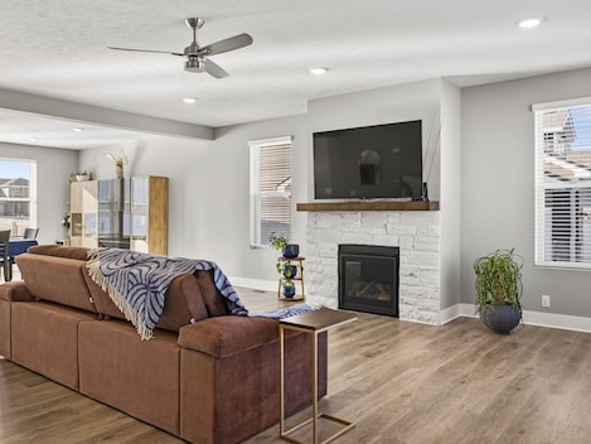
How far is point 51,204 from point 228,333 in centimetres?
957

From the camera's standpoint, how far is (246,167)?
788 cm

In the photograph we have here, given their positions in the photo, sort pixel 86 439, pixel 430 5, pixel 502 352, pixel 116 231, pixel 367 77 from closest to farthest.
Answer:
pixel 86 439 → pixel 430 5 → pixel 502 352 → pixel 367 77 → pixel 116 231

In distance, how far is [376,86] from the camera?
5.51m

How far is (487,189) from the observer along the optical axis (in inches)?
212

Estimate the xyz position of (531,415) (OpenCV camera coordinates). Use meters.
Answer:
(1.40, 1.15, 2.89)

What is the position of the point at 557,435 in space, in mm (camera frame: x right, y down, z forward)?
(1422, 1157, 2631)

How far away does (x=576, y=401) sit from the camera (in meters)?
3.09

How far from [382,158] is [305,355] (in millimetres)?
3082

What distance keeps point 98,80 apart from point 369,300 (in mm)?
3872

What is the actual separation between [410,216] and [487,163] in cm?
106

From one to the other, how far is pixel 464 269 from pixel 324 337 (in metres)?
3.13

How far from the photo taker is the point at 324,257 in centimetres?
608

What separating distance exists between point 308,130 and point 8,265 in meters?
5.05

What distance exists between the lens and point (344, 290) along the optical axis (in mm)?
5898

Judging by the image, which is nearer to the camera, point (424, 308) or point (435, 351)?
point (435, 351)

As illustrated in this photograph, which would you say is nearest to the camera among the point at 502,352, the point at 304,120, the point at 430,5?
the point at 430,5

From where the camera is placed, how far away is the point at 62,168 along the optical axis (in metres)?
10.7

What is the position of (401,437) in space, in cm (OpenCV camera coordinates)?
(57, 115, 263)

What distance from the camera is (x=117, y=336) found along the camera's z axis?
2883 millimetres

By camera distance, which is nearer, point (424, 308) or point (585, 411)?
point (585, 411)

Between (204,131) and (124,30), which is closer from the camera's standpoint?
(124,30)

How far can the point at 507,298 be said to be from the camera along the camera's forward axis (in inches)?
186
